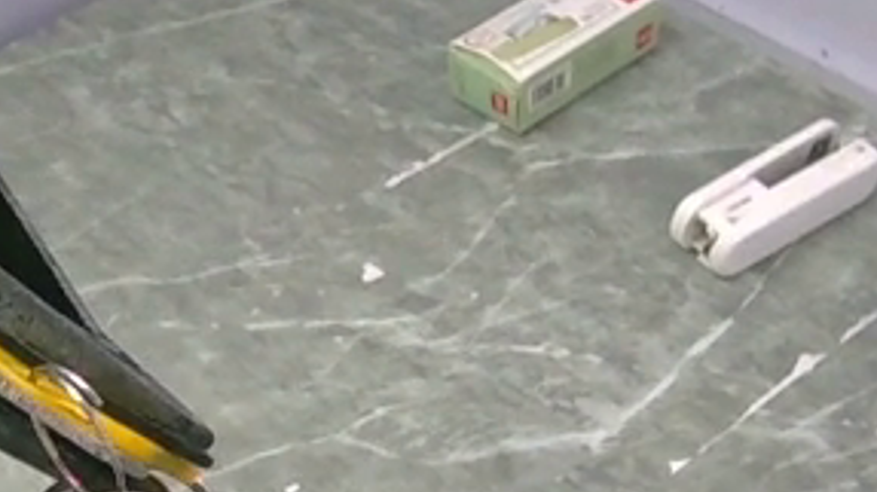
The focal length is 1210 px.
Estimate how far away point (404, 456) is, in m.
0.532
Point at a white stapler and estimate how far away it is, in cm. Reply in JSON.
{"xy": [747, 215], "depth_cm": 55.9}
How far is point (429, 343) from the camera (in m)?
0.570
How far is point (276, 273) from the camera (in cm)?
61.2
